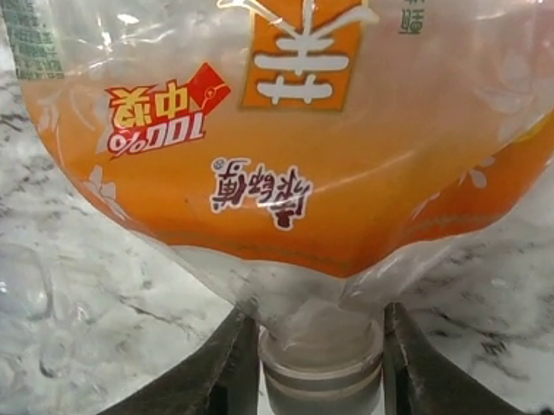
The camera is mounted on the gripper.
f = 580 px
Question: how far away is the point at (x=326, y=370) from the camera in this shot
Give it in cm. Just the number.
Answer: 12.0

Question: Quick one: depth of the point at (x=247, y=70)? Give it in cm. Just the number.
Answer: 10.1

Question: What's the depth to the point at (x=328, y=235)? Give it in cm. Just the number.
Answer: 9.6

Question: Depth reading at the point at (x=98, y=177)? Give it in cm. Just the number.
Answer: 11.1

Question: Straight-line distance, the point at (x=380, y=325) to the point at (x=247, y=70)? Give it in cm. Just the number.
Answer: 6.1

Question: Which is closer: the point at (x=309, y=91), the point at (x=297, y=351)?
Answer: point at (x=309, y=91)

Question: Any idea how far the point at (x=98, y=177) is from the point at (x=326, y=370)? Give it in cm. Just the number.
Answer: 6.0

